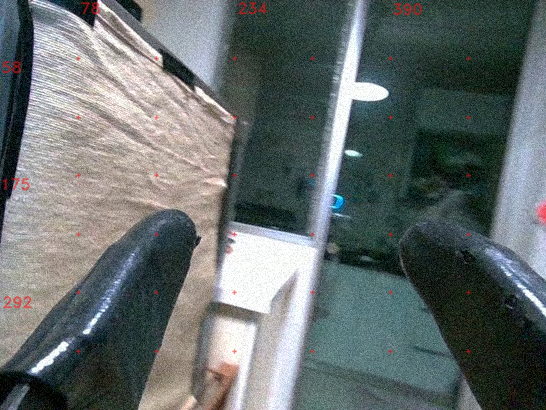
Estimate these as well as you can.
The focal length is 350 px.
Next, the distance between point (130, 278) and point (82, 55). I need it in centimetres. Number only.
23.8
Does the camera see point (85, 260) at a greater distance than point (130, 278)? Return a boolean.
true
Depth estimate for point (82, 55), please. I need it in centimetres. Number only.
24.2
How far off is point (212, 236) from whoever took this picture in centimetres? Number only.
52.6
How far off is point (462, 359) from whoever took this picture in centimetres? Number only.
7.6
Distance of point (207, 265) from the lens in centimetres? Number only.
52.9
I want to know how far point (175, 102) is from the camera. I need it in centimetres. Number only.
35.9
